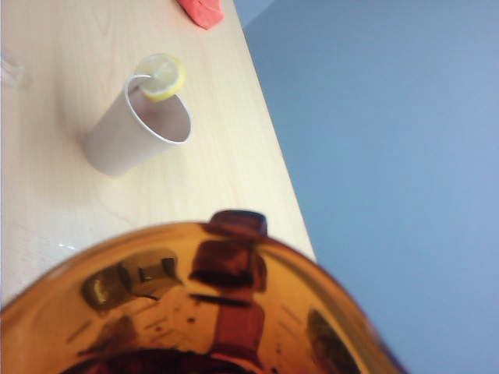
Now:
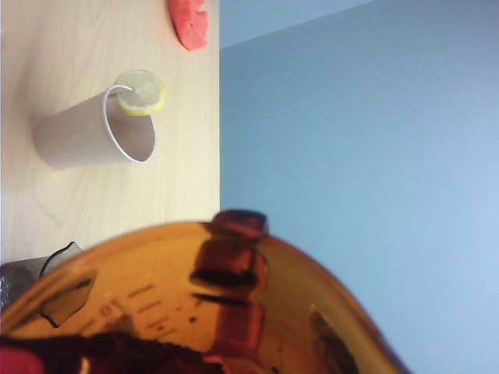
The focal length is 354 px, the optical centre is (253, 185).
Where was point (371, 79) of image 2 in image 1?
out of view
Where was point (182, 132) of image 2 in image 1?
[224, 110]
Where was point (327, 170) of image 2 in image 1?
[394, 103]
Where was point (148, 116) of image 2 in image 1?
[175, 97]
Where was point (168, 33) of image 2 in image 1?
[180, 19]
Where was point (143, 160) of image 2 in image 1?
[183, 140]
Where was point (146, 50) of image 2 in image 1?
[165, 42]
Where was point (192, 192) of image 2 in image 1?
[253, 164]
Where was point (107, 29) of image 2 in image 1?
[121, 34]
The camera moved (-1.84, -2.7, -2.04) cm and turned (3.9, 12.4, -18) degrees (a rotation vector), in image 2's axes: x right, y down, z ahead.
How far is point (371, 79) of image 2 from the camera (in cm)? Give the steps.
In image 1: out of view, so can't triangulate
Estimated depth ≈ 199.5 cm
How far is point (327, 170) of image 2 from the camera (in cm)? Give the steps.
In image 1: (394, 103)
Lens distortion: small
With the camera's turn undone = (394, 103) rotated by (-3.9, -12.4, 18) degrees = (324, 165)
Shift in y = 165 - 170 = -5 px, too small to triangulate
Estimated depth ≈ 188.1 cm
